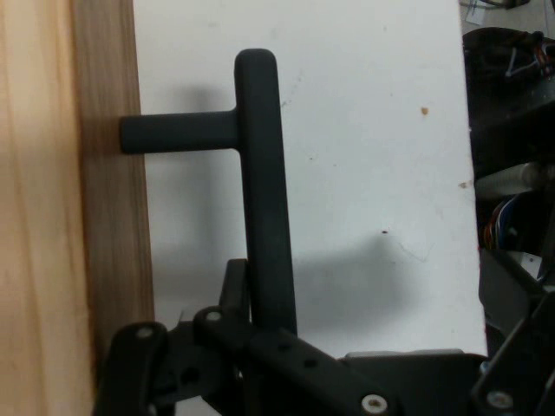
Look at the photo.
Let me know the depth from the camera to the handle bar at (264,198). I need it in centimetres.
16.5 cm.
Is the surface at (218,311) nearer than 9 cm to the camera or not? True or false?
False.
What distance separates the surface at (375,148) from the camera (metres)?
0.247 m.
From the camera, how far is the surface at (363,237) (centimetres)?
24.5 cm.
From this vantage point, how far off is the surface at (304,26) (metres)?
0.247 m.
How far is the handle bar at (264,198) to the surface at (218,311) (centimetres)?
4.3 cm.
